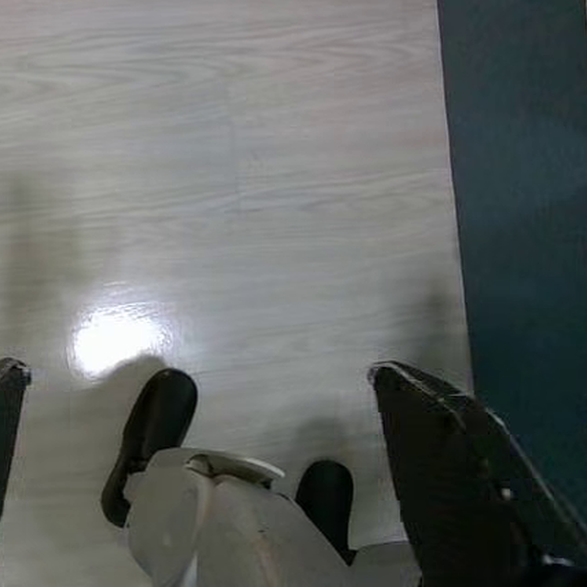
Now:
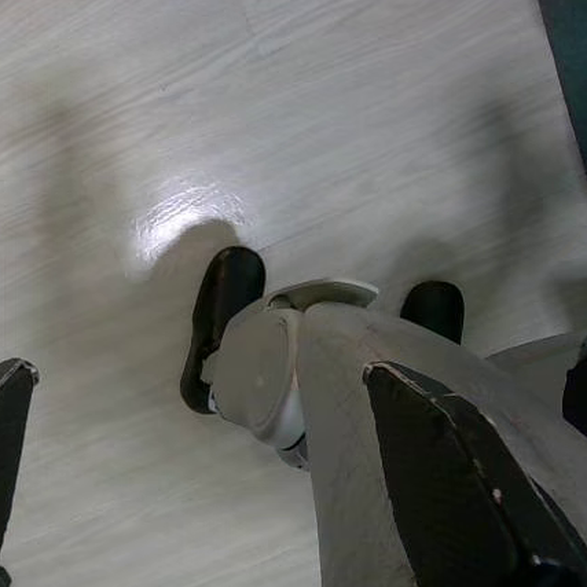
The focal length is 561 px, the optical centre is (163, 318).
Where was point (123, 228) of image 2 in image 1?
[79, 317]
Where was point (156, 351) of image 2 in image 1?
[75, 439]
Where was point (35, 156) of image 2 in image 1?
[20, 229]
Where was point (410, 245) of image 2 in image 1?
[325, 405]
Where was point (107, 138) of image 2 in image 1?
[91, 235]
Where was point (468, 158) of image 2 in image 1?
[386, 345]
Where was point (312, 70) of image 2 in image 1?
[279, 235]
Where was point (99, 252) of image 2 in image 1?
[51, 332]
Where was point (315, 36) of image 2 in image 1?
[288, 209]
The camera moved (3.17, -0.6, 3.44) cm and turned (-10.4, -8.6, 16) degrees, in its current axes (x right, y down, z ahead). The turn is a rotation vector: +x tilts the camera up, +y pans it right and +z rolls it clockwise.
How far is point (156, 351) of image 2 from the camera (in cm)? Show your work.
Match in image 1: (75, 439)
Lens distortion: small
Without the rotation = (75, 439) rotated by (10.4, 8.6, -16) degrees = (182, 343)
Shift in x = 182 - 156 = 26 px
Pixels from centre = 182 - 163 = 19 px
Depth = (focal length × move right - pixels from centre × move ahead) / shift = (561 × 3.17 - 19 × 3.44) / 26 = (1778.37 - 65.36) / 26 = 1713.01 / 26 = 65.9 cm
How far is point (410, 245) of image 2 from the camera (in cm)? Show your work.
Match in image 1: (325, 405)
Lens distortion: small
Without the rotation = (325, 405) rotated by (10.4, 8.6, -16) degrees = (424, 243)
Shift in x = 424 - 410 = 14 px
Pixels from centre = 424 - 163 = 261 px
Depth = (focal length × move right - pixels from centre × move ahead) / shift = (561 × 3.17 - 261 × 3.44) / 14 = (1778.37 - 897.84) / 14 = 880.53 / 14 = 62.9 cm
